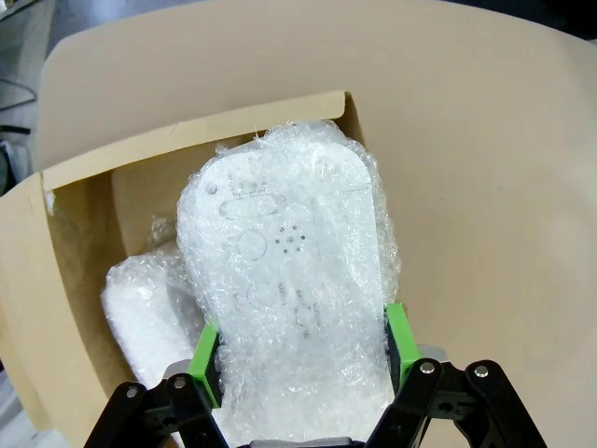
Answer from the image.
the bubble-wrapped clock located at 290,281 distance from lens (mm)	122
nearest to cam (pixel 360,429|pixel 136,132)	pixel 360,429
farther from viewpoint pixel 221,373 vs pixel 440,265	pixel 440,265
